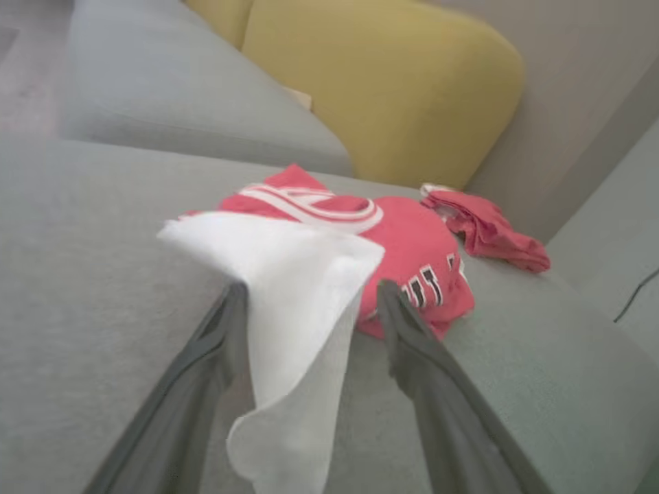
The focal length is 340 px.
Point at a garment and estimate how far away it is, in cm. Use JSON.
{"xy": [472, 217], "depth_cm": 43.8}
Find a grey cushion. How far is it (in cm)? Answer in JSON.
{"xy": [161, 91], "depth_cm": 57.1}
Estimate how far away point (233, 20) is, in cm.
148.1
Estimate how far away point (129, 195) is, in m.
0.270
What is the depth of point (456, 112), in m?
0.706
